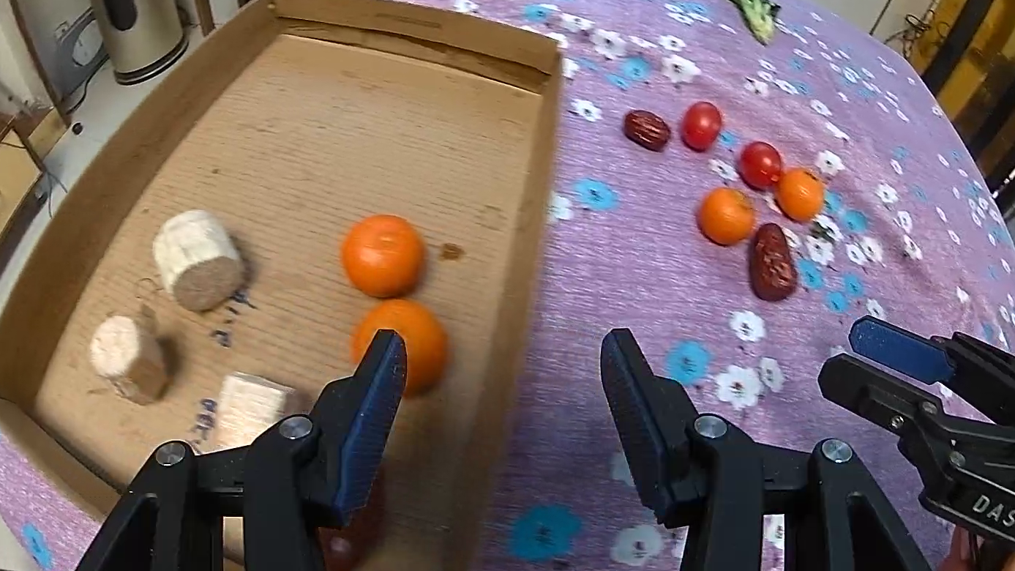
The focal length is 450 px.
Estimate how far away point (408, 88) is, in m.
0.264
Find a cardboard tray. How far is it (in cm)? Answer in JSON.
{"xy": [323, 110], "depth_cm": 23.7}
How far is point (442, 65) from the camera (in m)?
0.284
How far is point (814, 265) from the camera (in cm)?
23.3
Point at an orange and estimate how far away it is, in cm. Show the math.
Pixel: (380, 249)
Endpoints: (341, 256), (424, 256)
Size in the image = 424 - 341 = 83 px
True size ≈ 3.2 cm
Distance = focal length × true size / size in the image = 450 × 3.2 / 83 = 17.3 cm
